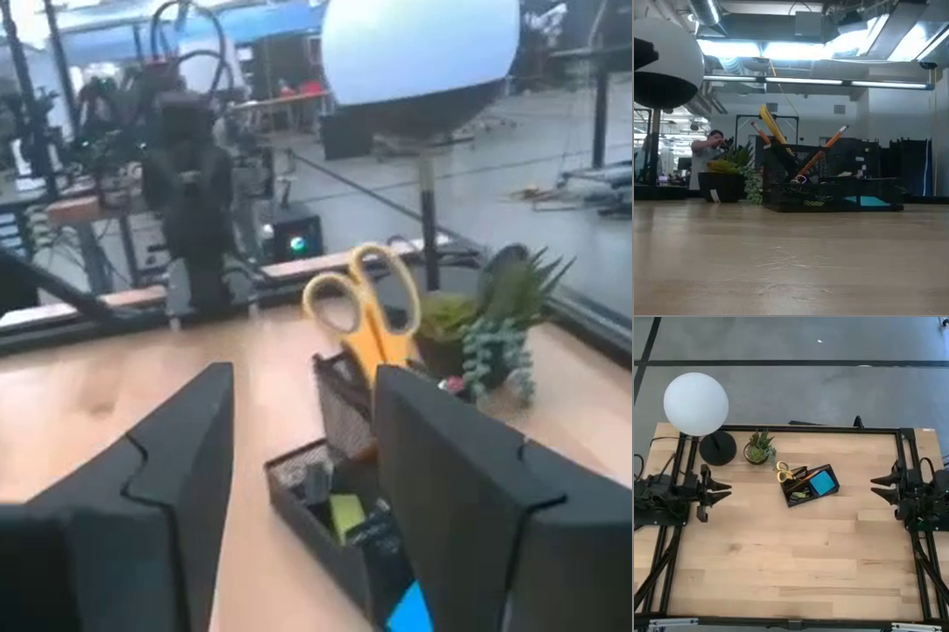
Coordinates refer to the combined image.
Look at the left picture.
> How far should the hand move laterally to line up with the organizer at pixel <343, 498>?
A: 2.2 inches to the right B: 2.2 inches to the left
A: 2.2 inches to the right
> Give the along-axis distance from the fingertip plane to the organizer at pixel <343, 498>.
A: 8.9 inches B: 18.7 inches
A: 8.9 inches
